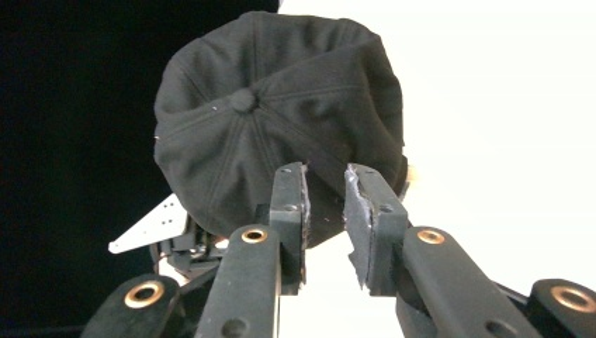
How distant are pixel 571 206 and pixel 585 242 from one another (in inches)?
1.28

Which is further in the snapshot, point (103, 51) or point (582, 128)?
point (103, 51)

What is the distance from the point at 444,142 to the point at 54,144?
117.4cm

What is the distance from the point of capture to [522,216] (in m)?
0.296

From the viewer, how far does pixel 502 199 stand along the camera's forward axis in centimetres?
31.0

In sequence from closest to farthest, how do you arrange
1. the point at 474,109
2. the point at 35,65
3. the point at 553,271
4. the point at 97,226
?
the point at 553,271 < the point at 474,109 < the point at 35,65 < the point at 97,226

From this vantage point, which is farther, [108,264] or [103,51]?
[108,264]

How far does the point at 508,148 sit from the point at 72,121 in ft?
3.953

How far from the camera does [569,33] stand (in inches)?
12.67

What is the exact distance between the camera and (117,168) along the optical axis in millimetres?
1157

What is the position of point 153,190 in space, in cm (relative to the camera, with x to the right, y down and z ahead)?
(-60.4, 9.3, 128.3)

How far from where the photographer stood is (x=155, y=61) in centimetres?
111.9

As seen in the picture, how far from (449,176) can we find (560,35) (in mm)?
187

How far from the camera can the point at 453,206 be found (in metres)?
0.337

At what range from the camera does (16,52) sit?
87.2 centimetres

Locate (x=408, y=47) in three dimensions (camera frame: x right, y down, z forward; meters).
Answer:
(0.161, -0.176, 0.441)

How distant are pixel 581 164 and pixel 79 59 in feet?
4.043

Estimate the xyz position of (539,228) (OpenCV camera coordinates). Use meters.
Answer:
(0.227, 0.057, 0.285)

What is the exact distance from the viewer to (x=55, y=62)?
36.80 inches

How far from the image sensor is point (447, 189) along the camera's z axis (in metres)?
0.347

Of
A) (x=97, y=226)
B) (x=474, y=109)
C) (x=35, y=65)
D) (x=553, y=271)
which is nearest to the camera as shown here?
(x=553, y=271)

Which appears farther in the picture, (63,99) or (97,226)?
(97,226)

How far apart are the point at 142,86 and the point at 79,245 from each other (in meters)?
0.656
